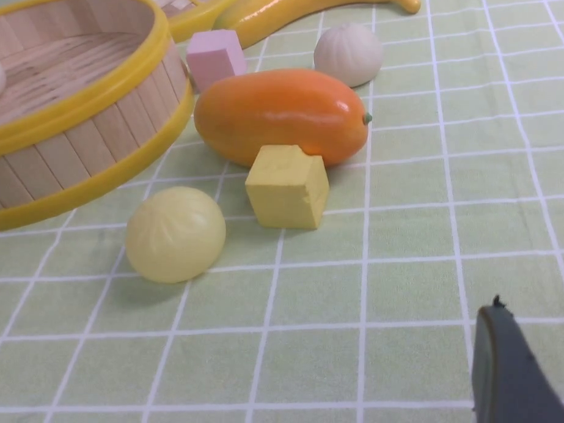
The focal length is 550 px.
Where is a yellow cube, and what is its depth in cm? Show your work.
Pixel: (286, 184)
Edge pixels: (285, 228), (289, 146)
Size in the image = √((289 − 285)² + (228 − 146)²) = 82 px
Physical size ≈ 4.7 cm
Distance = focal length × physical size / size in the image = 550 × 4.7 / 82 = 31.5 cm
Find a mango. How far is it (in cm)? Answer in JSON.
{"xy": [283, 114], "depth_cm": 31.2}
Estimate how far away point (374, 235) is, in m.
0.302
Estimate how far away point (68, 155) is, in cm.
34.4
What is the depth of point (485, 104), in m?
0.367
